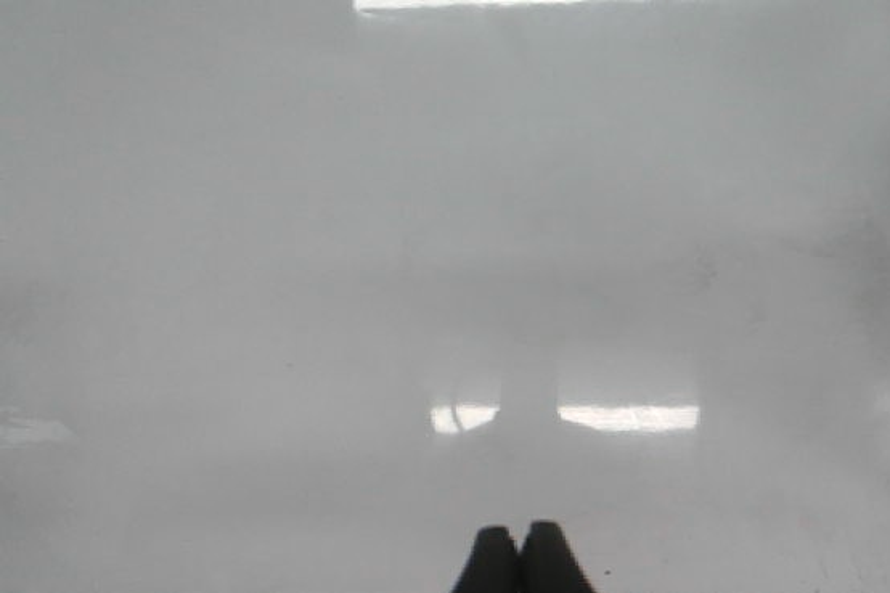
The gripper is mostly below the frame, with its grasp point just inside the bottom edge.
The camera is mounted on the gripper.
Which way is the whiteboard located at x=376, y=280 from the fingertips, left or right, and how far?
5.4 cm left, roughly.
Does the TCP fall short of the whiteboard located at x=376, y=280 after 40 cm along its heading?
no
